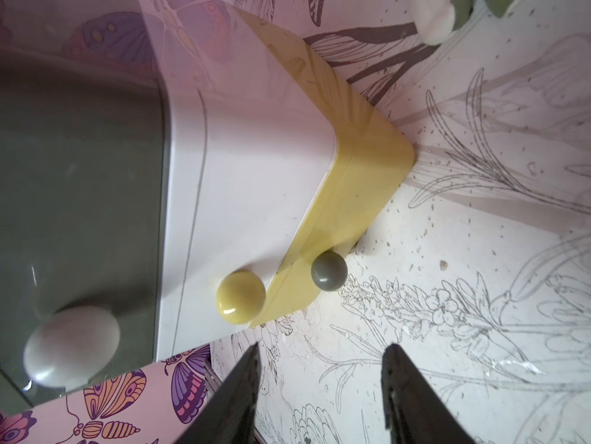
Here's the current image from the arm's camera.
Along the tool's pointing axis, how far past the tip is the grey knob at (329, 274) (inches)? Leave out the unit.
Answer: 3.3
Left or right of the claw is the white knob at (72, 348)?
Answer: left
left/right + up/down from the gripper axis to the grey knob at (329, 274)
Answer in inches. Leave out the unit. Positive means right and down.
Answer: [+0.1, +1.1]
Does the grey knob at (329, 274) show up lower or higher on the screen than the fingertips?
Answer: higher
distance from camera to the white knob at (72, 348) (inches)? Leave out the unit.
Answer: 3.8
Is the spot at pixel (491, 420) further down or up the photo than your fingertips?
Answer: down
